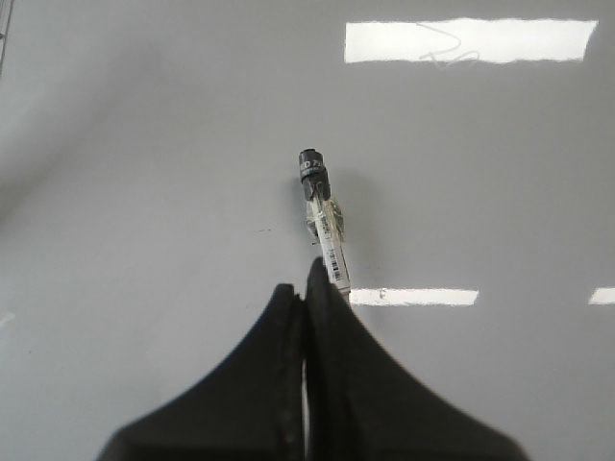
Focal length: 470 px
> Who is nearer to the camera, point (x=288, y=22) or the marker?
The marker
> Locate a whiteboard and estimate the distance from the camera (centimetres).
(x=145, y=191), 38.8 cm
